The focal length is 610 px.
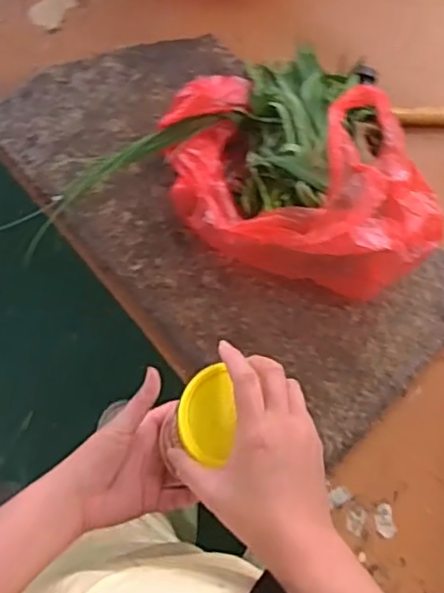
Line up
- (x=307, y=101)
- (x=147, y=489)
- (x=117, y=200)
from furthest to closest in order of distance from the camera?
1. (x=117, y=200)
2. (x=307, y=101)
3. (x=147, y=489)

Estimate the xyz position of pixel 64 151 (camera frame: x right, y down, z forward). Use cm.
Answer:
(-19.5, -18.4, 76.4)

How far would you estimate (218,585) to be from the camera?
0.44 m

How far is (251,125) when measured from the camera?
0.71m

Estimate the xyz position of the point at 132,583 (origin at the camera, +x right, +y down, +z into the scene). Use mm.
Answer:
(-53, 175, 439)

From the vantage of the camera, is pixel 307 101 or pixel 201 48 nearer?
pixel 307 101

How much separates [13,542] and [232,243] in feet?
1.05

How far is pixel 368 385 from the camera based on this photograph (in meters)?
0.68

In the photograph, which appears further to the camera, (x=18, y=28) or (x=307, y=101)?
(x=18, y=28)

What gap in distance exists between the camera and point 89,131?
76.6cm

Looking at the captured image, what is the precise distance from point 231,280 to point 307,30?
371 mm

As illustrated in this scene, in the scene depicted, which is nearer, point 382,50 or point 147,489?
point 147,489

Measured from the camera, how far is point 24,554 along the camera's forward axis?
496mm

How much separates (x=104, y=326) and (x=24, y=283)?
212 mm

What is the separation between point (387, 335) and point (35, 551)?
0.39 m

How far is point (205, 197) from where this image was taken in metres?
0.66

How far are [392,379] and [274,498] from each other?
29.8 centimetres

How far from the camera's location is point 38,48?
0.80 m

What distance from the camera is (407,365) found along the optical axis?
680mm

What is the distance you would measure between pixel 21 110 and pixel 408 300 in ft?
1.76

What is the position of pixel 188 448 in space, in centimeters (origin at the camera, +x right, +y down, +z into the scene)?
(-2.1, 10.2, 46.4)

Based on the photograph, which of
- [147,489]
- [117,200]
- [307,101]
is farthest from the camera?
[117,200]

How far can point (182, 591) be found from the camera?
0.43m
